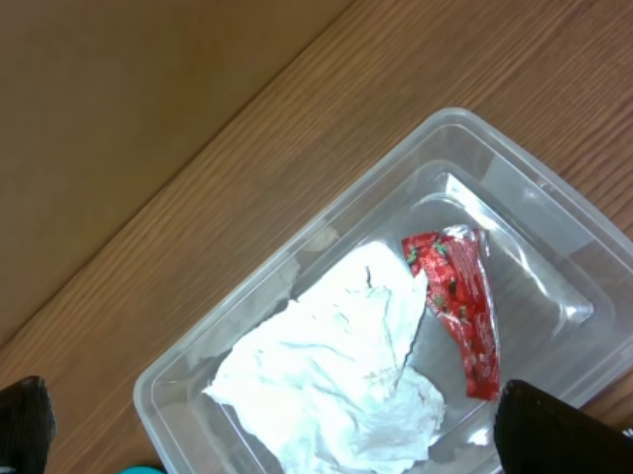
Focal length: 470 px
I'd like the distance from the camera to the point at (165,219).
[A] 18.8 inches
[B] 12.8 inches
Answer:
A
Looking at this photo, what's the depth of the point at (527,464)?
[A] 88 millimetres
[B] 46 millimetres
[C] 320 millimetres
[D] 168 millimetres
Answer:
A
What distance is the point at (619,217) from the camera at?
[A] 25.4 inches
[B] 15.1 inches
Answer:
B
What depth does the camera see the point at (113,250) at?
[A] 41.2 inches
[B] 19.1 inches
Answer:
B
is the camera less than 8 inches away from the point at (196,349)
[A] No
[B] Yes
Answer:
A
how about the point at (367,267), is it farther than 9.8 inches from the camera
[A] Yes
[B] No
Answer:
A
